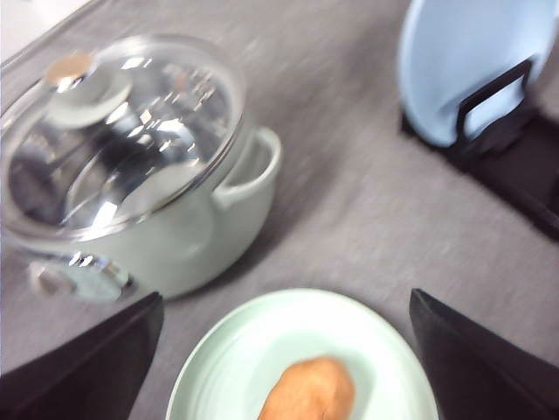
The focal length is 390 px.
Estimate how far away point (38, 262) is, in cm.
30.3
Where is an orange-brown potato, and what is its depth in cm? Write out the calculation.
Location: (315, 389)
Opposite edges: (272, 388), (354, 388)
Span in the image = 354 - 272 = 82 px
True span ≈ 5.8 cm
Distance from the camera = focal length * true span / span in the image = 390 * 5.8 / 82 = 27.6 cm
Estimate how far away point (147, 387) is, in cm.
34.5
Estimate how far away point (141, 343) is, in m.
0.107
